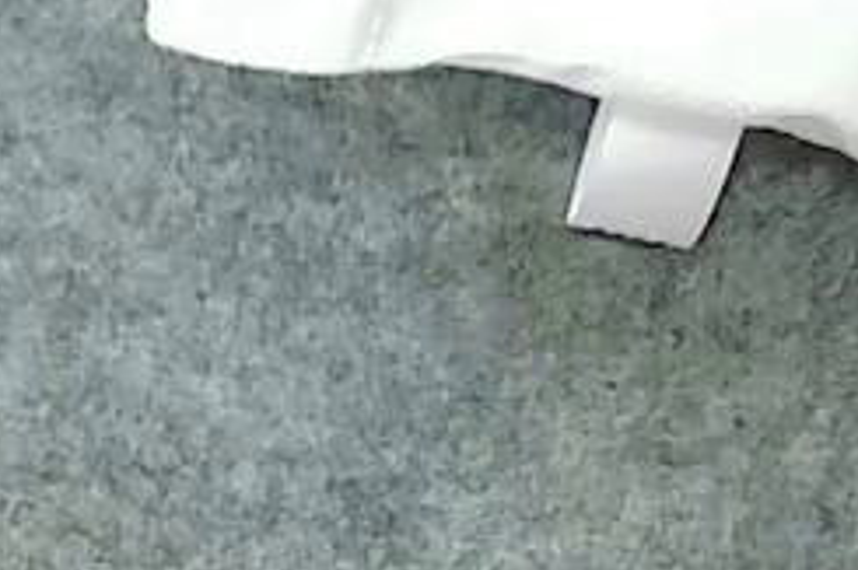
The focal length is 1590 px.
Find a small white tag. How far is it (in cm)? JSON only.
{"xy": [653, 176], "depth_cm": 17.0}
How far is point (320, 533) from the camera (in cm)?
18.3
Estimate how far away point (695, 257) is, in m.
0.173
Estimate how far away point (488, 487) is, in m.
0.181
